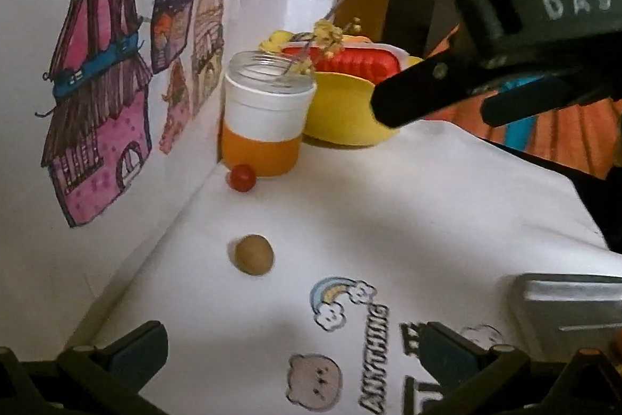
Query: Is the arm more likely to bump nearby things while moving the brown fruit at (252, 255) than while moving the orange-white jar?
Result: no
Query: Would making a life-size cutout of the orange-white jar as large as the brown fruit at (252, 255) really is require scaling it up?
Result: no
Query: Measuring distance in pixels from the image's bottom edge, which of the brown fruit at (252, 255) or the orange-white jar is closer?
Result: the brown fruit
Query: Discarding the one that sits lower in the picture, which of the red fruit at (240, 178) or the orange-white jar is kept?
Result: the orange-white jar
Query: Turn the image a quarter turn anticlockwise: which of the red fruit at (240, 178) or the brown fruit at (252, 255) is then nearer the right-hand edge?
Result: the brown fruit
